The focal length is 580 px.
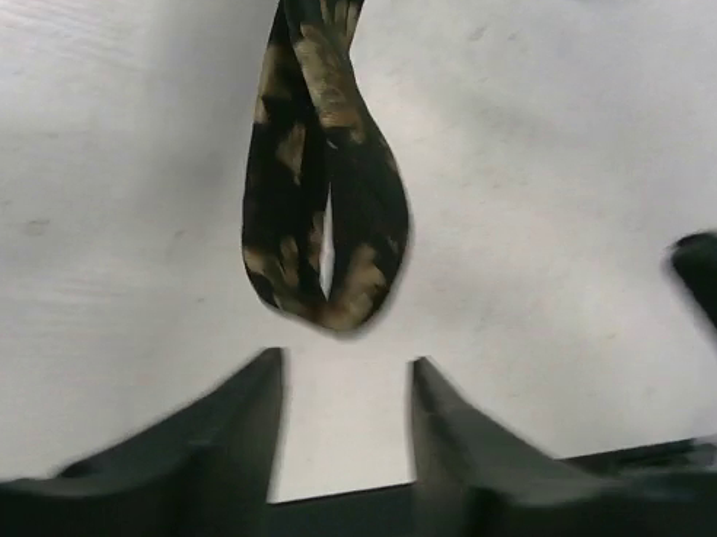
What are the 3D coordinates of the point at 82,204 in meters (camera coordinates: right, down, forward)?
(-0.105, -0.024, 0.219)

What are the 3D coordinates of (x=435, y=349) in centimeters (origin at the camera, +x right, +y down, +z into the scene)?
(4.6, 4.9, 34.1)

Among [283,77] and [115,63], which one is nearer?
[283,77]

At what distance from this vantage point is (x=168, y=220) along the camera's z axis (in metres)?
0.238

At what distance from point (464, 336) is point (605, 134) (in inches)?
6.29

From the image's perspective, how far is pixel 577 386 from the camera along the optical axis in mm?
433

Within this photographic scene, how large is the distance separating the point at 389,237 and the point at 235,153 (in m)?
0.122

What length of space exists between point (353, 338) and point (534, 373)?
0.161 meters

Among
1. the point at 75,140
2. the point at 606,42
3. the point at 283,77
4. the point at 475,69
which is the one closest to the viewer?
the point at 283,77

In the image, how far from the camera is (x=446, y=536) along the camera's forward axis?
74 millimetres

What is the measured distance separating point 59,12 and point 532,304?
11.90 inches

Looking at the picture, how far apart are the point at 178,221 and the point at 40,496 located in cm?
20.9

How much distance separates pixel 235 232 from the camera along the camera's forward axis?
0.837 ft

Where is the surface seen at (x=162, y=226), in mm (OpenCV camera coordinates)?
(-80, -17, 237)

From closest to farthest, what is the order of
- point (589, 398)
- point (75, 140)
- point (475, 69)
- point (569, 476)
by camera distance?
point (569, 476) → point (75, 140) → point (475, 69) → point (589, 398)

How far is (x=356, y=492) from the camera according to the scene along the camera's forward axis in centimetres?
33.9

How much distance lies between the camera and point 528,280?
0.368 m

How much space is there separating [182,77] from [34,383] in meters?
0.135

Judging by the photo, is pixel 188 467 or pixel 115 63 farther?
pixel 115 63

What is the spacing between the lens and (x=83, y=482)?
6.3cm

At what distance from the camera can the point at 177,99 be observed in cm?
22.8

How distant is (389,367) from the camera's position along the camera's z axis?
32.6 centimetres

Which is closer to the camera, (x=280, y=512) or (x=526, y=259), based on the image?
(x=280, y=512)
